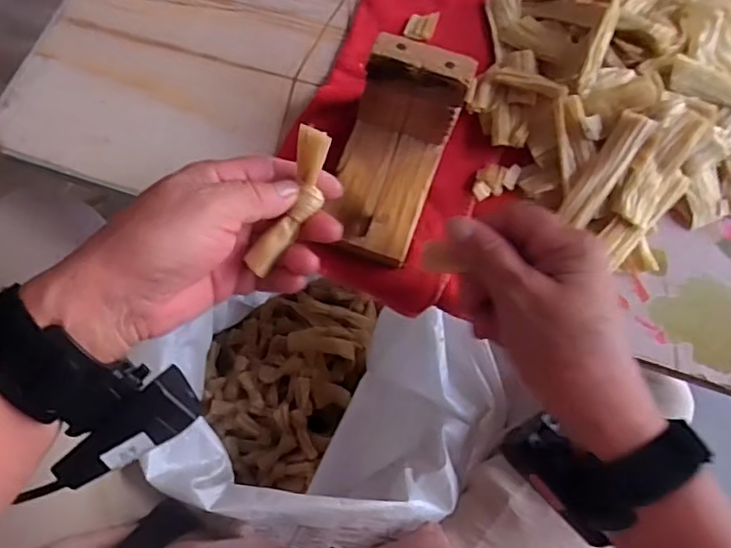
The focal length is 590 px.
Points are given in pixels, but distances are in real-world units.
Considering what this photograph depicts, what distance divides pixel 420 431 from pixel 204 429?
0.671 feet

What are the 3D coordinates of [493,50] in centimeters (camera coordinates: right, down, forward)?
(9.2, -16.3, 43.8)

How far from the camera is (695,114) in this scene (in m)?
0.392

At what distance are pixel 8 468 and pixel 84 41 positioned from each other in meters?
0.303

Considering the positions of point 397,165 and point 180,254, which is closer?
point 180,254

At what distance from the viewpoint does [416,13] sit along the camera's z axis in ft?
1.453

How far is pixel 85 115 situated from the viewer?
1.296 feet

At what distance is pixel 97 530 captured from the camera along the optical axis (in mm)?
376

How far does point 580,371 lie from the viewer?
0.273 metres

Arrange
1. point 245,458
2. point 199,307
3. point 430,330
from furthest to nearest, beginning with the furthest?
point 245,458 → point 430,330 → point 199,307

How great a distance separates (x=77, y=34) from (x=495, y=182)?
31.4 centimetres

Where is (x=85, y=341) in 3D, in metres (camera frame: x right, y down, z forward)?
(-0.123, 0.030, 0.252)

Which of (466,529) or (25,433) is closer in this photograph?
(25,433)

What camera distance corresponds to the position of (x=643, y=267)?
389 millimetres

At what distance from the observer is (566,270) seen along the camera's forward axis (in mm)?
289

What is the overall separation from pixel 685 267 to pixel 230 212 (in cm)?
29.4

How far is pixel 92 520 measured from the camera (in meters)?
0.380

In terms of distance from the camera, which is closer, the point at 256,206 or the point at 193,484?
the point at 256,206

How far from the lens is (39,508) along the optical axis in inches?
15.03

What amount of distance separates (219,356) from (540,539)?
15.06 inches

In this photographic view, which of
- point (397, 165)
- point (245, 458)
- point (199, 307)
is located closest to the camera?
point (199, 307)

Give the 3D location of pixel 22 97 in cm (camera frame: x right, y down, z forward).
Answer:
(-23.9, -12.3, 39.4)

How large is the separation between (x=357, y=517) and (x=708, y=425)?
2.340 feet
